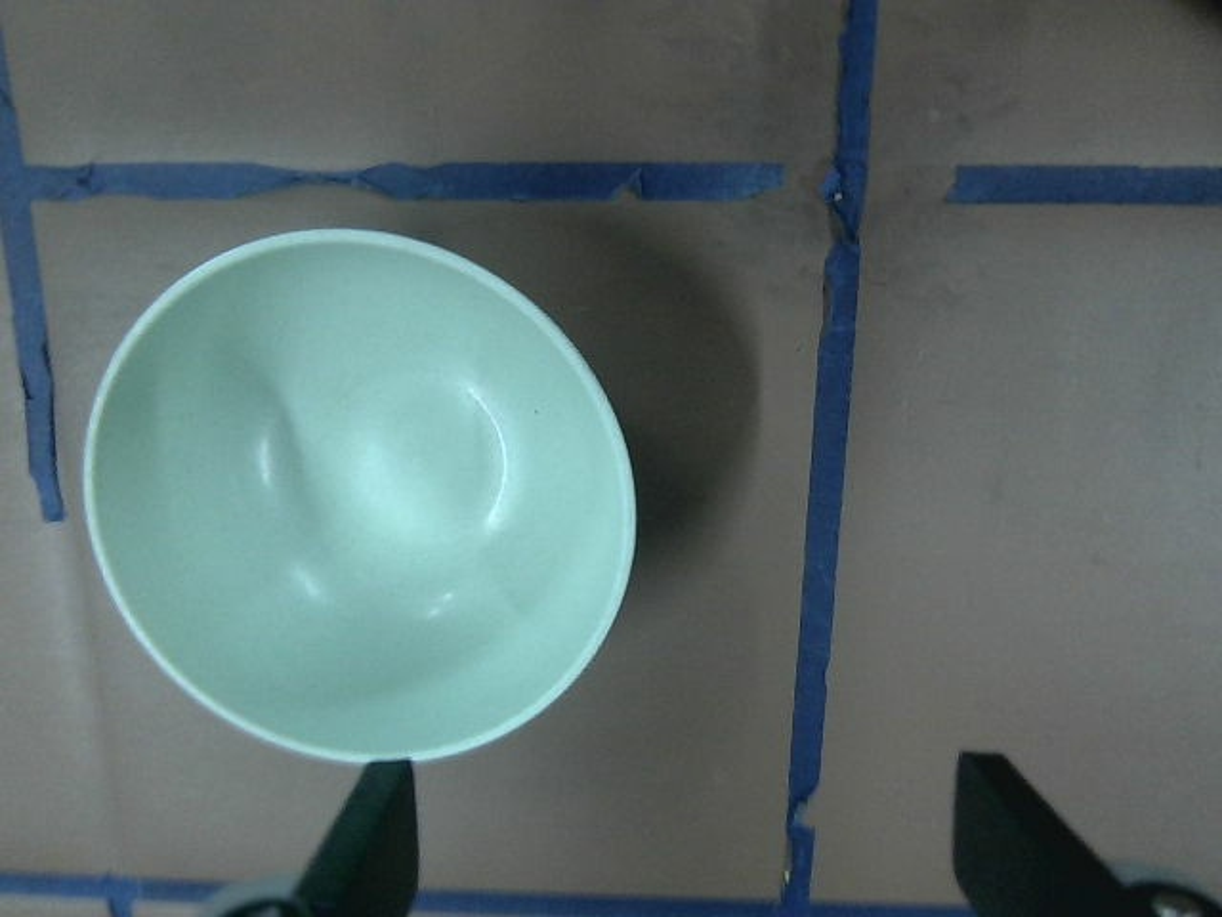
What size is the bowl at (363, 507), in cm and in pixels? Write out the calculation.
Physical size ~ 13.4 cm
Edges: (84, 495), (632, 495)
Apparent size = 632 - 84 = 548 px
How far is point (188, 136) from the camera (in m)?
0.24
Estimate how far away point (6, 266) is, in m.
0.26
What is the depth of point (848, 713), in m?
0.28
